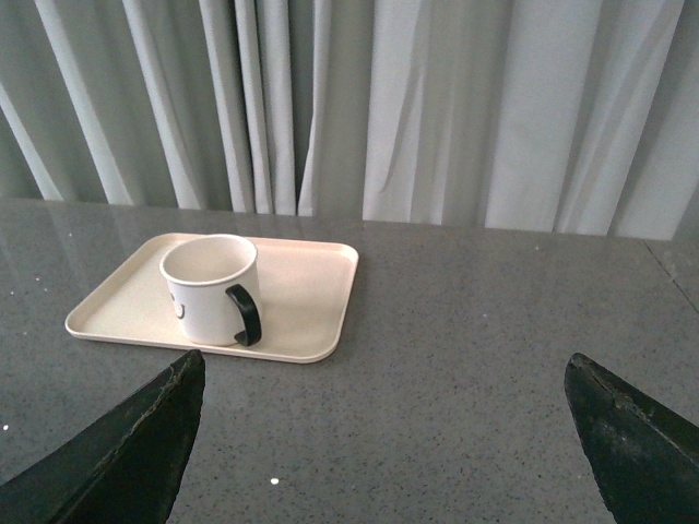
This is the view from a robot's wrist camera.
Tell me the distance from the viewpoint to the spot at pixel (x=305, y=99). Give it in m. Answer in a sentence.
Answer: The spot at pixel (x=305, y=99) appears at a camera distance of 0.619 m.
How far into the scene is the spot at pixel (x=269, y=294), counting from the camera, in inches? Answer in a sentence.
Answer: The range from the camera to the spot at pixel (x=269, y=294) is 20.9 in.
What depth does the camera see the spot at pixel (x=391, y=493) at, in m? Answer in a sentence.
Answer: The range from the camera to the spot at pixel (x=391, y=493) is 0.318 m.
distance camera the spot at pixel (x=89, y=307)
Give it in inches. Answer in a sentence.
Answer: From the viewpoint of this photo, the spot at pixel (x=89, y=307) is 19.9 in away.
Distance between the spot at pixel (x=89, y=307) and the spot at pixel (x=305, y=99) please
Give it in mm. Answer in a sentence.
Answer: In the real scene, the spot at pixel (x=89, y=307) and the spot at pixel (x=305, y=99) are separated by 391 mm, point to point.
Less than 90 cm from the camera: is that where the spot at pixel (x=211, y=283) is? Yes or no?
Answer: Yes
